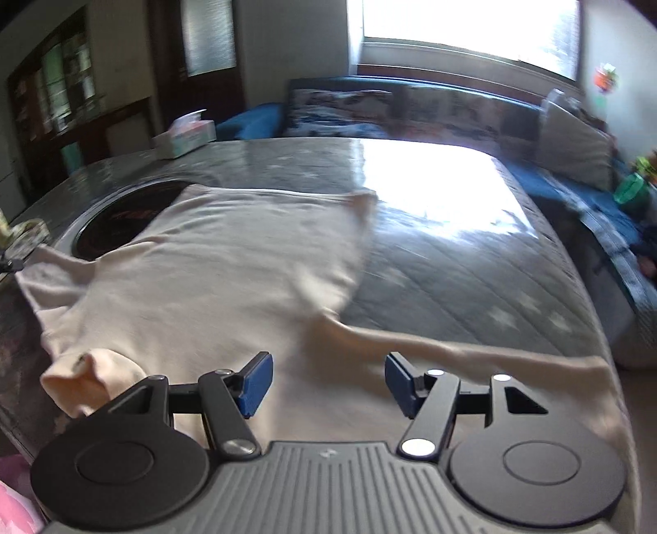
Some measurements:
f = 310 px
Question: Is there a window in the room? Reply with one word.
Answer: Yes

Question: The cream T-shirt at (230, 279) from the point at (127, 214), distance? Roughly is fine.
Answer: About 30 centimeters apart.

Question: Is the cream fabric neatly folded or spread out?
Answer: Spread out, a bit rumpled

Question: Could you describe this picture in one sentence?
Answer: A cream cloth garment lies spread across a shiny grey table in front of a black gripper, with a blue sofa and a bright window in the background.

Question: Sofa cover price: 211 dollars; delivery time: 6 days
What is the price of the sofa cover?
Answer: 211 dollars

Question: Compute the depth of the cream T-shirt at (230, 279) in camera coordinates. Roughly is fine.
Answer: Its depth is about 26 centimeters.

